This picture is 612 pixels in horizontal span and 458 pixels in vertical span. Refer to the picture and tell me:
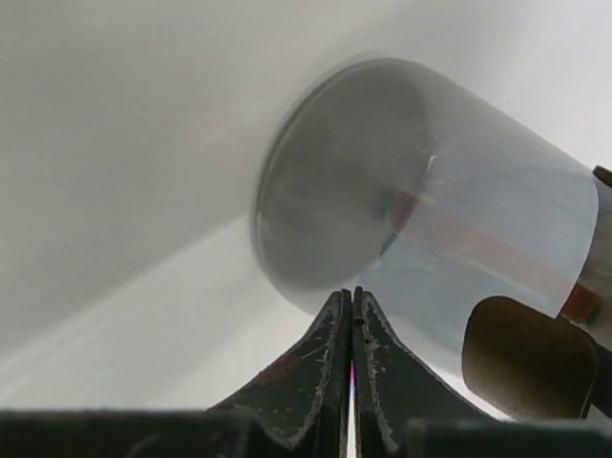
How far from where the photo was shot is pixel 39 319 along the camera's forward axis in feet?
0.463

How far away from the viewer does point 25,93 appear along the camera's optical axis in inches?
4.63

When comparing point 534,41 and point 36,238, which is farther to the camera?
point 534,41

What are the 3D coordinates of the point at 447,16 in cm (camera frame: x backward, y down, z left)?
(-19.4, -7.4, -4.9)

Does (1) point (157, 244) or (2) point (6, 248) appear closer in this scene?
(2) point (6, 248)

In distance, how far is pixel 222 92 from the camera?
14.7 cm

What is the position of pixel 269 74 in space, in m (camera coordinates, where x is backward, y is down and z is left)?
(-0.154, -0.042, 0.010)

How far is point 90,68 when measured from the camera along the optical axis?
0.406ft

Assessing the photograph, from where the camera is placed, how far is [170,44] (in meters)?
0.133

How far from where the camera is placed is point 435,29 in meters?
0.192

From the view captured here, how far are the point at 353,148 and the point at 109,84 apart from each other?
7.9 cm

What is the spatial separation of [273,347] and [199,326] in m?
0.038

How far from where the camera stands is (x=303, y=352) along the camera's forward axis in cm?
10.0

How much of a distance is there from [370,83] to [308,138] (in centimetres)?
2.9

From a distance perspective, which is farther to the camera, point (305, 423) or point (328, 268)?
point (328, 268)

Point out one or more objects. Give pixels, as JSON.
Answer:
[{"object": "blurred translucent cylinder", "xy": [411, 207]}]

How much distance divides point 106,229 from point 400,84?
0.338ft

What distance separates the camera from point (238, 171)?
0.162m
